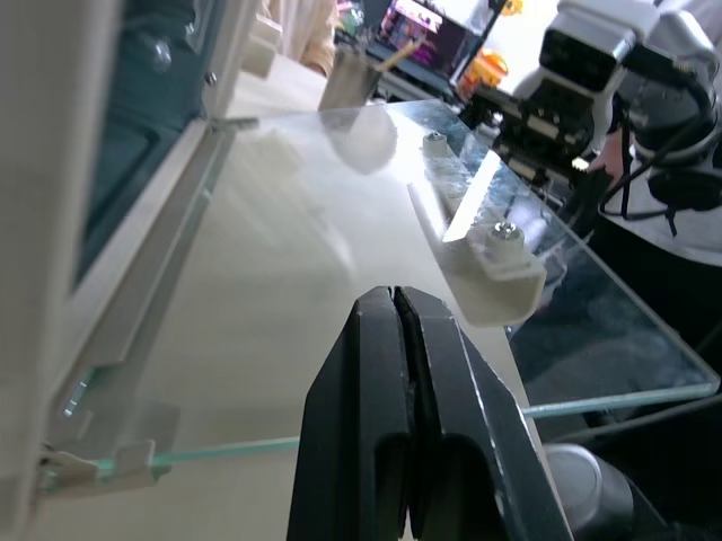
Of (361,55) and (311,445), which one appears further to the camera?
(361,55)

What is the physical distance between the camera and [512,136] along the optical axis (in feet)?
0.910

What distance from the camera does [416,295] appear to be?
86 mm

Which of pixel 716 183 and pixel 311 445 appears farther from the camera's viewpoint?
pixel 716 183

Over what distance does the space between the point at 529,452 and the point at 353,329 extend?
0.032 metres

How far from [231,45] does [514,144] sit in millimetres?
213

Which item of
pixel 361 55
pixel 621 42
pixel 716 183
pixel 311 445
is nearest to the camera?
pixel 311 445

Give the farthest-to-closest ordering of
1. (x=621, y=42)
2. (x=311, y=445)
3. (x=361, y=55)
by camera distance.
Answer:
1. (x=361, y=55)
2. (x=621, y=42)
3. (x=311, y=445)

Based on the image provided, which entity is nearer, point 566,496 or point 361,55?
point 566,496

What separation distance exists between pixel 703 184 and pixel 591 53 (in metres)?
0.219

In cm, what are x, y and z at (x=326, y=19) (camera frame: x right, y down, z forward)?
(-7.7, -57.4, 99.9)

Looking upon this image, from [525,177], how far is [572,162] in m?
0.029

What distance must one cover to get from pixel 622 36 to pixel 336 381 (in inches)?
9.52

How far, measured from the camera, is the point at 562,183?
28.9 cm

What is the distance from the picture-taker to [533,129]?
0.887 ft

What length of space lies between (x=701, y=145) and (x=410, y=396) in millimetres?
386

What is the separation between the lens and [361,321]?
7.5cm

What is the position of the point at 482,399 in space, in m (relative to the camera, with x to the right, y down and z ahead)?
(0.017, 0.018, 0.063)

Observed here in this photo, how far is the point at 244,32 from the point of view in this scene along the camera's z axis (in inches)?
12.82

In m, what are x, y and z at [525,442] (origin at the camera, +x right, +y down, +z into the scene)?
(0.022, 0.023, 0.060)

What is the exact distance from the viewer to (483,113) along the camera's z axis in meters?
0.277

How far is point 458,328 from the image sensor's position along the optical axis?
2.97 inches

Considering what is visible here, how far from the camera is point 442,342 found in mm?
71
